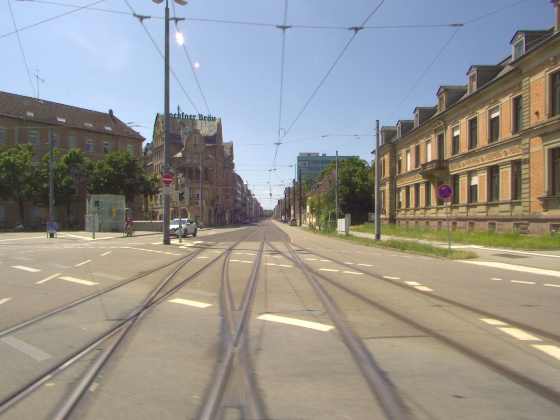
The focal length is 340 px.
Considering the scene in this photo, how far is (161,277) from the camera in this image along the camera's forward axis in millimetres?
8894

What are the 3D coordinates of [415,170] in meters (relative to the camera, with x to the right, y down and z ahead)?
(15.27, -4.32, 39.72)

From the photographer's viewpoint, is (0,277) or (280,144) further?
(280,144)

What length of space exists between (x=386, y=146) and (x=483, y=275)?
38183mm

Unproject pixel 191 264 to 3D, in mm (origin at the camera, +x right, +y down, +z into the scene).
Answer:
(-3004, 1779, 11548)

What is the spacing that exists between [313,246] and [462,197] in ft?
57.2

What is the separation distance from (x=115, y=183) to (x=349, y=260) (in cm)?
4455

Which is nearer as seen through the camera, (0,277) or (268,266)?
(0,277)

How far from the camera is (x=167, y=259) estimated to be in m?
13.0

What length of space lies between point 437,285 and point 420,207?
32.2m

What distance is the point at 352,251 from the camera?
17.4m

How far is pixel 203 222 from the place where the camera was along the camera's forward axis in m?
59.3

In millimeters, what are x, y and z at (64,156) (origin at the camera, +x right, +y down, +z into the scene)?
(-30561, -7206, 47629)

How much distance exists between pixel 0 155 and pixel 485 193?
1979 inches

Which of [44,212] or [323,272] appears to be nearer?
[323,272]

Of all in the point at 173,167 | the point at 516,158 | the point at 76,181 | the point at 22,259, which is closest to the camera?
the point at 22,259

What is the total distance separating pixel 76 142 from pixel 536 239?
59.4 metres

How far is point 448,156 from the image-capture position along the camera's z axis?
32593 mm

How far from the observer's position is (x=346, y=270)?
404 inches

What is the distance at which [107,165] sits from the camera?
168 ft

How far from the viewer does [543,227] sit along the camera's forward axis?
67.2 ft

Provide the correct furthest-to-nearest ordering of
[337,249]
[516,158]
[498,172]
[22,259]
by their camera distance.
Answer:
[498,172]
[516,158]
[337,249]
[22,259]

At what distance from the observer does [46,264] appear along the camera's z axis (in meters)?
10.5
